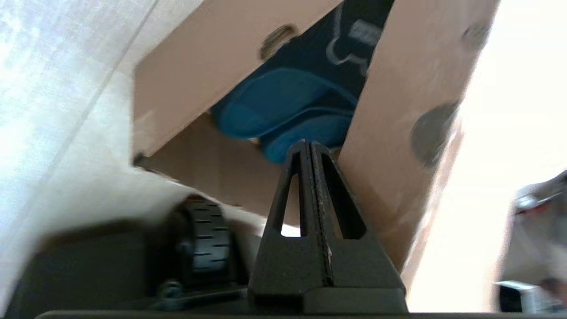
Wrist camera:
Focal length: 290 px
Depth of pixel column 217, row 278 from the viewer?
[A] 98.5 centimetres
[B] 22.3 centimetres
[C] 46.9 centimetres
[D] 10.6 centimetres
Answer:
[C] 46.9 centimetres
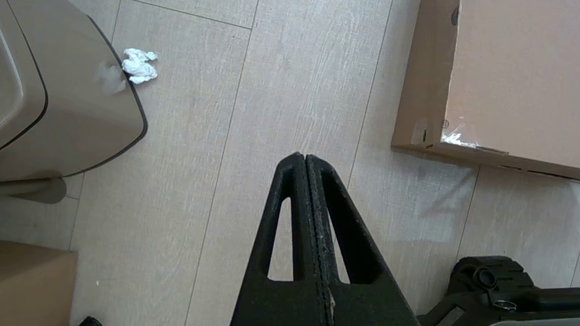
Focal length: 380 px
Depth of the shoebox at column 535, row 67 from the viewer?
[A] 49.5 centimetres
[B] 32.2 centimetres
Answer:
[A] 49.5 centimetres
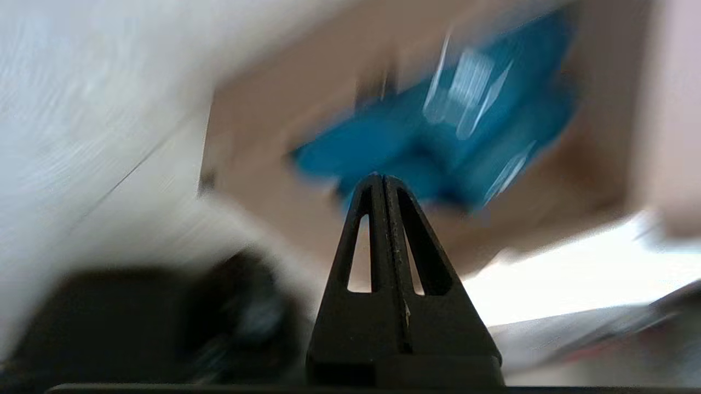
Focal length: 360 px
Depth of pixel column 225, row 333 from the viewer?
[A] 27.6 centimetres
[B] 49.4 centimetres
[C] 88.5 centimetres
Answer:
[B] 49.4 centimetres
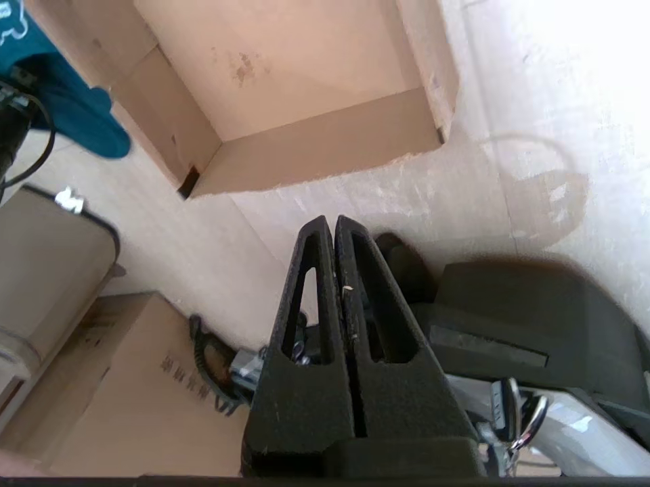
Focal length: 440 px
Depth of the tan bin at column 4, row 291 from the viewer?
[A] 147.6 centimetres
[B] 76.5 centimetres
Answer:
[B] 76.5 centimetres
